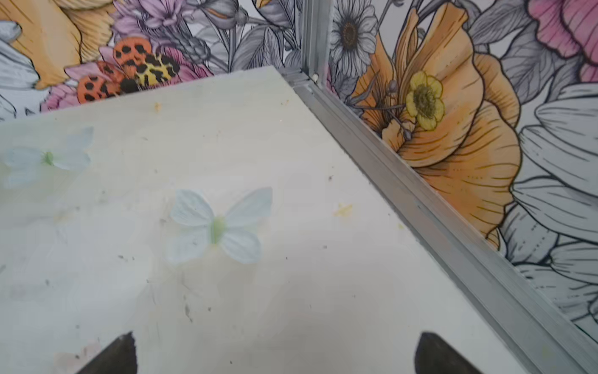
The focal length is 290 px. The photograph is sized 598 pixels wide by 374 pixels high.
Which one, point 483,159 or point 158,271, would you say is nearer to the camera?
point 158,271

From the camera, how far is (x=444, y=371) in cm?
8.1

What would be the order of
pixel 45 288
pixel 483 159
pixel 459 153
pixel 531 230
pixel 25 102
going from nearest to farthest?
1. pixel 45 288
2. pixel 531 230
3. pixel 483 159
4. pixel 459 153
5. pixel 25 102

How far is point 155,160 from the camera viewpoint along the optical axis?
0.326 meters

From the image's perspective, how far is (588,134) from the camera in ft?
0.758

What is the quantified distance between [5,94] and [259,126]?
353 millimetres

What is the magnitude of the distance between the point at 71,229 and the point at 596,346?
18.75 inches

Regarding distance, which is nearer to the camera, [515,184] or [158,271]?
[158,271]

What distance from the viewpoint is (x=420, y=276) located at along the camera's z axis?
0.244 m

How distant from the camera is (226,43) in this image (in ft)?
1.501

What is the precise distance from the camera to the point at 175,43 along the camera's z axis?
423mm

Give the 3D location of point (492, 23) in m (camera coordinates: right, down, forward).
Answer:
(0.169, -0.135, 0.267)

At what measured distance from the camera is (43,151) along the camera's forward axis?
331 millimetres

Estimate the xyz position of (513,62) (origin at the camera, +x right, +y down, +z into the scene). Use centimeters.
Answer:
(18.2, -10.0, 26.1)

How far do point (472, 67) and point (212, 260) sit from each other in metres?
0.301

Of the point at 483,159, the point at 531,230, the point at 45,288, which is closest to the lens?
the point at 45,288

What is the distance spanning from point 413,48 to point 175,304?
14.09 inches

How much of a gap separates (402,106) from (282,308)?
29.2 centimetres

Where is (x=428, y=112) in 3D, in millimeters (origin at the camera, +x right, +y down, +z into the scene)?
(152, -83, 354)

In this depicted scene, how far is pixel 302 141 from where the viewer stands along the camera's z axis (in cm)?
35.8

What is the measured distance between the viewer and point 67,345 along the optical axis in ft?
0.633

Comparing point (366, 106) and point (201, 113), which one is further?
point (366, 106)

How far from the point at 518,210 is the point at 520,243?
0.031 metres
